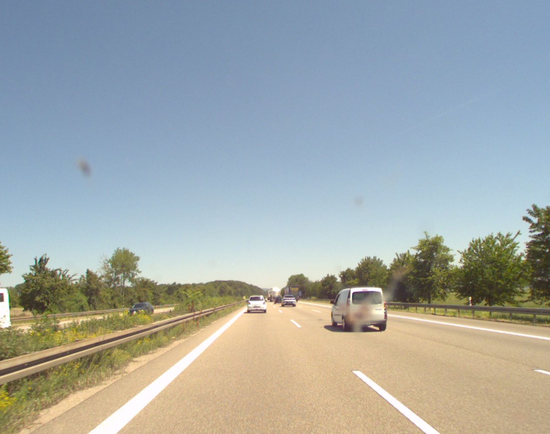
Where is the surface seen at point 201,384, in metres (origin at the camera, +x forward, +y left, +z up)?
(6.95, 1.30, -2.87)

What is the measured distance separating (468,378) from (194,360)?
586 centimetres

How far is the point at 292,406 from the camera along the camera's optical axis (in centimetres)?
546

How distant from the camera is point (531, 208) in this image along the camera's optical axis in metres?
26.3

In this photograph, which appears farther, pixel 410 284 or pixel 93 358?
pixel 410 284

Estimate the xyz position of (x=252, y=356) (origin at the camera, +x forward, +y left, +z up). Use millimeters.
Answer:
(10209, 577, -3461)

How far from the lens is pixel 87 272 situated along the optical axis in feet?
204

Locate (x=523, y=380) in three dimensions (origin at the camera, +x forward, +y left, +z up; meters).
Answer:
(7.12, -4.27, -2.79)

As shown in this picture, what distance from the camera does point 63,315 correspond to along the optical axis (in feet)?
151

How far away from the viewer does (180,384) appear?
6879mm

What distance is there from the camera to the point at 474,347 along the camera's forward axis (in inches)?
458

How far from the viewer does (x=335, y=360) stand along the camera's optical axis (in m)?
9.52

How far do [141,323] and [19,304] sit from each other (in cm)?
1851

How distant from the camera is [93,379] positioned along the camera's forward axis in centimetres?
720

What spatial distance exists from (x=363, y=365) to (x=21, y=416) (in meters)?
6.42

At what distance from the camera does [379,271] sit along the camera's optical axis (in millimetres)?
64535

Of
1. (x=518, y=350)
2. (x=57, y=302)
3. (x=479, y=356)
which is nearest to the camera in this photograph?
(x=479, y=356)

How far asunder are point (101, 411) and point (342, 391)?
11.8 feet

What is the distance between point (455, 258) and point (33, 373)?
150 feet

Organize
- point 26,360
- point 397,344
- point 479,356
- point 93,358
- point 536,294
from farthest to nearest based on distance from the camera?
1. point 536,294
2. point 397,344
3. point 479,356
4. point 93,358
5. point 26,360

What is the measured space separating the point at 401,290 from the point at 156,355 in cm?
4433

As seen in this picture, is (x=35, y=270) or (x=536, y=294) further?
(x=35, y=270)
